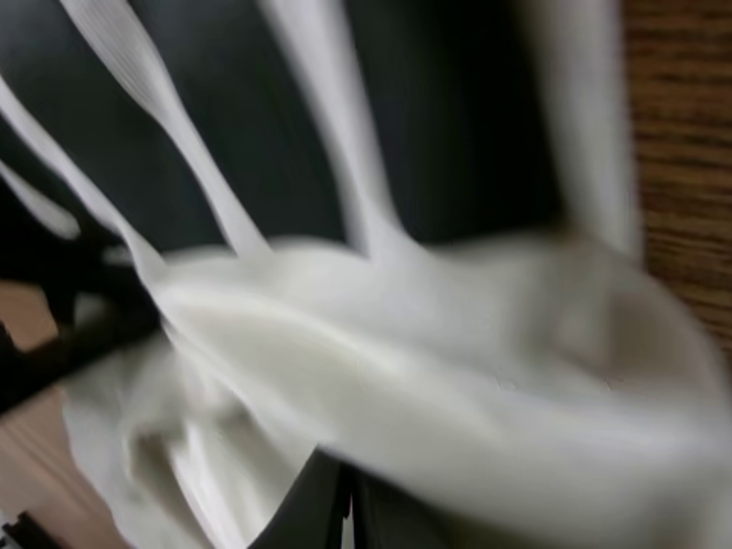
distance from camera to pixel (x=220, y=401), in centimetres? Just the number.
13.5
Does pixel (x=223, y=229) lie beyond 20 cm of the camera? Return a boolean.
False
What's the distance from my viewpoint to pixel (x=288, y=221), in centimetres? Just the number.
11.4
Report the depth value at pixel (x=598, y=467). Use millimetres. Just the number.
86
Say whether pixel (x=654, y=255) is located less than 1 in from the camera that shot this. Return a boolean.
False
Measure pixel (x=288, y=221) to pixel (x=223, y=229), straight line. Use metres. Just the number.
0.021
